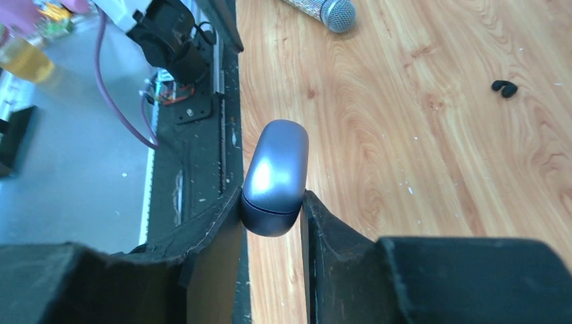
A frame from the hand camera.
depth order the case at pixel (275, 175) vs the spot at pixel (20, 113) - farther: The spot at pixel (20, 113).
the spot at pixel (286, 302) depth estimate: 33.4 cm.
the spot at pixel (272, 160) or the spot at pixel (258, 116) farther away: The spot at pixel (258, 116).
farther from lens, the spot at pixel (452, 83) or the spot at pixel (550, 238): The spot at pixel (452, 83).
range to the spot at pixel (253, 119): 45.2 cm.
